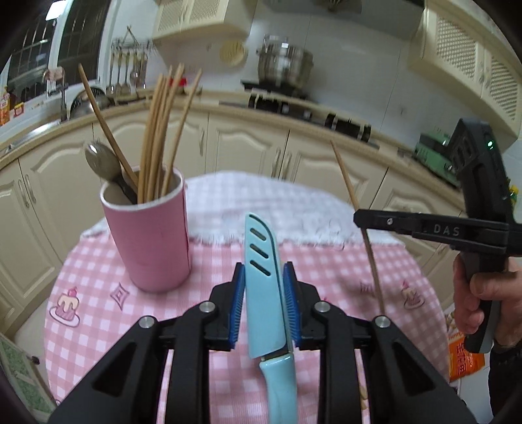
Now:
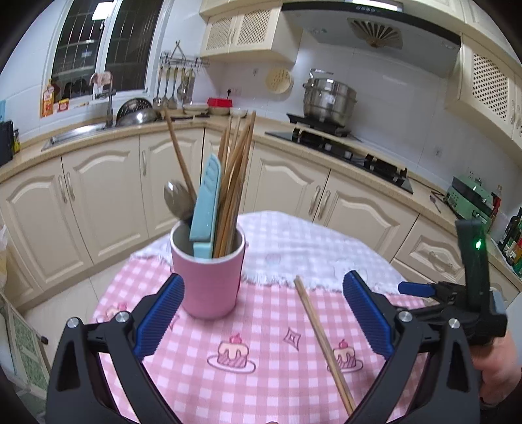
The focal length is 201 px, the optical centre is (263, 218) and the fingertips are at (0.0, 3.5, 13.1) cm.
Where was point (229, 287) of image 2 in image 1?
[172, 245]
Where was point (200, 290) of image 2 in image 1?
[139, 250]
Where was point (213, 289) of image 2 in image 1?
[153, 246]
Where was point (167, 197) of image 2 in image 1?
[90, 159]
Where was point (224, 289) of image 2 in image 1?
[166, 247]
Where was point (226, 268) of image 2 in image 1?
[157, 216]
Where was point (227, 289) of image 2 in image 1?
[171, 248]
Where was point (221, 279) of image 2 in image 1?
[158, 232]
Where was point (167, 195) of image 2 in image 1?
[90, 156]
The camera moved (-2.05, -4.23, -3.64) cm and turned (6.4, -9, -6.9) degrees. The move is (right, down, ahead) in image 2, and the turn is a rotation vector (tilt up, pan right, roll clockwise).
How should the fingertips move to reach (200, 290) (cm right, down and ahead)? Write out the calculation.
Same point in image 1: (139, 250)
Lens distortion: too large to triangulate
Depth by eye ≈ 19.4 cm
Right of the camera ≈ -6.5 cm
Down from the camera ≈ 7.6 cm
From the fingertips = (right, down, depth) - fingertips = (-6.5, 7.6, 19.4) - (0.0, 3.5, 13.1) = (-6.5, 4.1, 6.3) cm
Between the fingers? no
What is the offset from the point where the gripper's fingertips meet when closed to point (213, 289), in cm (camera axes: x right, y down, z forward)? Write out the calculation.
Same point in image 1: (153, 246)
Lens distortion: too large to triangulate
Depth by eye ≈ 19.6 cm
Right of the camera ≈ -5.1 cm
Down from the camera ≈ 7.4 cm
From the fingertips = (right, down, depth) - fingertips = (-5.1, 7.4, 19.6) - (0.0, 3.5, 13.1) = (-5.1, 3.9, 6.5) cm
Between the fingers? no
